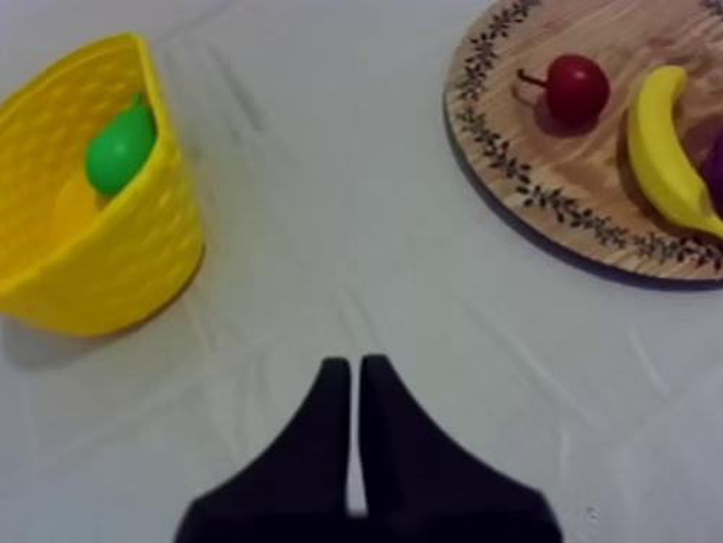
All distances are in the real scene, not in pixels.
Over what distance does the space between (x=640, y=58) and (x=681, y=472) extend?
1.078 ft

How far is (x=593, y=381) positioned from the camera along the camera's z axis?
11.95 inches

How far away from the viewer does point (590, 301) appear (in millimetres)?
327

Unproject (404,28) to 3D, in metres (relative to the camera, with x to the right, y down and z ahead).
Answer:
(0.042, -0.228, 0.489)

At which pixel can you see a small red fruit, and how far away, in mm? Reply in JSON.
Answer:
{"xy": [576, 87], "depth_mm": 357}

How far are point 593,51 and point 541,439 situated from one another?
320mm

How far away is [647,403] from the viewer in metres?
0.29

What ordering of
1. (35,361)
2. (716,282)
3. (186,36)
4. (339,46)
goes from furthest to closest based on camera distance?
(186,36)
(339,46)
(35,361)
(716,282)

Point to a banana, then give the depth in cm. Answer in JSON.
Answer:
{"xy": [667, 152], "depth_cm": 31.7}

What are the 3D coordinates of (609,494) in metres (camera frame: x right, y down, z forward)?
(0.138, 0.123, 0.270)

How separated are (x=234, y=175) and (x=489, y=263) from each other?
8.91 inches

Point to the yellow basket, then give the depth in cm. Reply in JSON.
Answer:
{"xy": [136, 246], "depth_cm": 33.5}

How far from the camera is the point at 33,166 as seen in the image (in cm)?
44.5

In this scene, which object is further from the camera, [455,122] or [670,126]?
[455,122]

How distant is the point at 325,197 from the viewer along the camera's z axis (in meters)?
0.42

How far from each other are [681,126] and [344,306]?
0.954ft

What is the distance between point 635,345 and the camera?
305 mm

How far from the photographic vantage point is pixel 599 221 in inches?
13.46

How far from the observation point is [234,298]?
399 mm

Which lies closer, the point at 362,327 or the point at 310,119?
the point at 362,327
